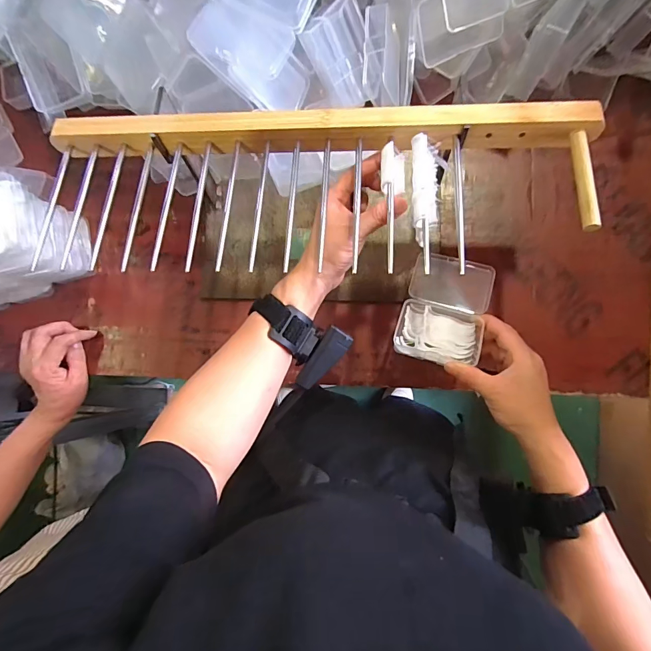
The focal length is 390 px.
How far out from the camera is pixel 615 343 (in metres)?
0.452

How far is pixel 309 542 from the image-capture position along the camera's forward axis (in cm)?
20.8

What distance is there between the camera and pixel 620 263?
466 millimetres

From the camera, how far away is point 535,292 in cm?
47.0

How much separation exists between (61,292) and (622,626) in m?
0.686

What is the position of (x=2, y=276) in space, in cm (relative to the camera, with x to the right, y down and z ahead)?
(-36.4, -5.5, 44.1)

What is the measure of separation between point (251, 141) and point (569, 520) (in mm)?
440

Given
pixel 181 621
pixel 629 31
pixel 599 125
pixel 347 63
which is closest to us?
pixel 181 621

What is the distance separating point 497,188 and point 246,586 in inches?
19.47

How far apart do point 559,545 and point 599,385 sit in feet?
0.651

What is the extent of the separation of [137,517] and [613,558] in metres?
0.382

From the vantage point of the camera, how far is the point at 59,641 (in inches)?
5.90

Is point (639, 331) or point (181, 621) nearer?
point (181, 621)

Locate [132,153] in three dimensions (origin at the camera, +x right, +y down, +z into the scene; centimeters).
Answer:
(-19.2, -17.1, 38.9)

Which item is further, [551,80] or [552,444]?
[551,80]

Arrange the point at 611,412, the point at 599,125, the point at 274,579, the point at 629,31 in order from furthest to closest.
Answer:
the point at 611,412 > the point at 629,31 > the point at 599,125 > the point at 274,579

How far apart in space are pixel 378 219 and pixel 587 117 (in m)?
0.189

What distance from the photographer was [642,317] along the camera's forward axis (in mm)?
457

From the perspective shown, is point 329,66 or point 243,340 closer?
point 243,340

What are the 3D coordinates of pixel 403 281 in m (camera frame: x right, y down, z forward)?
(0.094, -0.053, 0.473)

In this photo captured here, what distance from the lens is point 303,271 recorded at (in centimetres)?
35.7

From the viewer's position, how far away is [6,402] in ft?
2.575

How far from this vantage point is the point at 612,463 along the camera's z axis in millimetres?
1253
